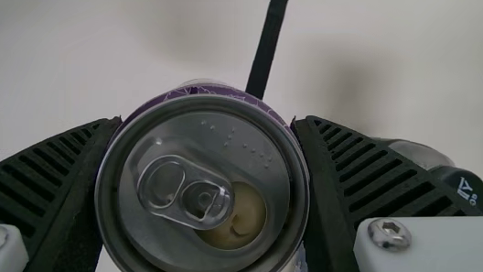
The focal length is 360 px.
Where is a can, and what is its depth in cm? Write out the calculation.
Position in the image: (202, 182)
Edges: (105, 154), (301, 235)
Span in the image = sqrt((301 - 105)^2 + (235 - 154)^2) = 212 px
Real span ≈ 5.6 cm
Depth = focal length * real span / span in the image = 360 * 5.6 / 212 = 9.5 cm
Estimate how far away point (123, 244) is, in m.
0.09
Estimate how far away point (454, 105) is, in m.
0.41
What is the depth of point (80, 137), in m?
0.10
